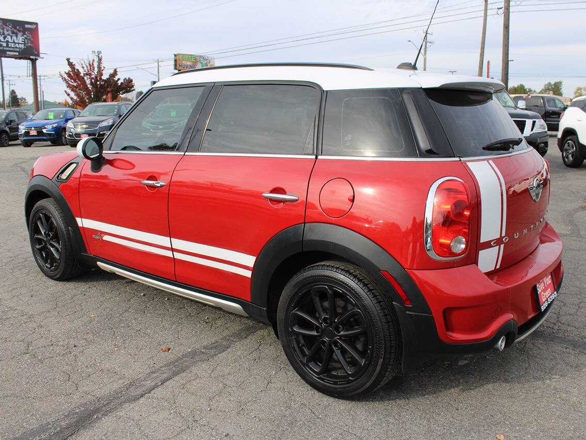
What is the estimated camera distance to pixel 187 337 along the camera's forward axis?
3583mm

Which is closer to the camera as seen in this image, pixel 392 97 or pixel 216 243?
pixel 392 97

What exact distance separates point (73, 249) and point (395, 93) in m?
3.05

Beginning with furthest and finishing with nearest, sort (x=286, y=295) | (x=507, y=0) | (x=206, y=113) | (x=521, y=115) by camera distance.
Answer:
1. (x=507, y=0)
2. (x=521, y=115)
3. (x=206, y=113)
4. (x=286, y=295)

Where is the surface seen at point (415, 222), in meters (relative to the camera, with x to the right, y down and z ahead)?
(0.57, 0.01, 2.42)

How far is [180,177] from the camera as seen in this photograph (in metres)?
3.35

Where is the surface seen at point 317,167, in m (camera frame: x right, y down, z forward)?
(0.13, -0.28, 2.79)

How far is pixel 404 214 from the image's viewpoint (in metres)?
2.44

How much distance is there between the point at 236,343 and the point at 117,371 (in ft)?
2.50

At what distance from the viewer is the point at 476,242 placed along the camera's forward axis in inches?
98.2

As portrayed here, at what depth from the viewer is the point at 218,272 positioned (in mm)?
3252

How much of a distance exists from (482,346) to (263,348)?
145 centimetres

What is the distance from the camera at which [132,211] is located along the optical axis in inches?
145

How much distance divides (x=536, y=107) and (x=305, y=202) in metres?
23.6

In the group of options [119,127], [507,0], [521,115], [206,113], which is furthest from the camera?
[507,0]

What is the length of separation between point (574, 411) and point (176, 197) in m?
2.57

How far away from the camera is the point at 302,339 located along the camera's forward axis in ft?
9.62

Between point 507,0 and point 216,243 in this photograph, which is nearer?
point 216,243

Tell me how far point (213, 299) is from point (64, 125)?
19930 millimetres

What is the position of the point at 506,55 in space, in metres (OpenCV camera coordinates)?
(9.72, -7.45, 23.47)

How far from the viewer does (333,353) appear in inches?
111

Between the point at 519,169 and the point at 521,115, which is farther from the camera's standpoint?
the point at 521,115

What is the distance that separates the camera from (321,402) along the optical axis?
2.80 metres
